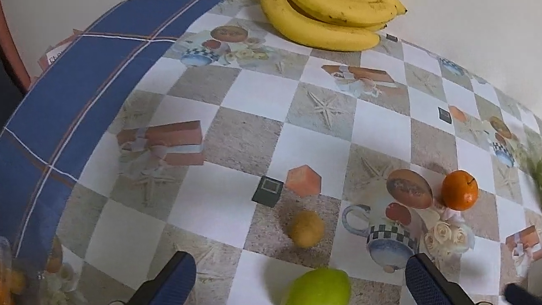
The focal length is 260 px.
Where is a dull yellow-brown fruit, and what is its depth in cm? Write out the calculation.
Position in the image: (307, 226)
Opposite edges: (293, 242), (319, 216)
Span in pixels = sqrt((319 - 293)^2 + (242 - 216)^2) = 37 px
Actual span ≈ 2.6 cm
Distance = focal length * actual span / span in pixels = 260 * 2.6 / 37 = 18.3 cm
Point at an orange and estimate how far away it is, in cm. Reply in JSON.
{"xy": [459, 185], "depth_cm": 20.7}
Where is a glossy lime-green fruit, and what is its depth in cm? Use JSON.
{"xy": [316, 299], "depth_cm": 14.4}
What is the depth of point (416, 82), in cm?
31.0
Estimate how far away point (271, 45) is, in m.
0.298
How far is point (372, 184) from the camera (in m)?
0.226
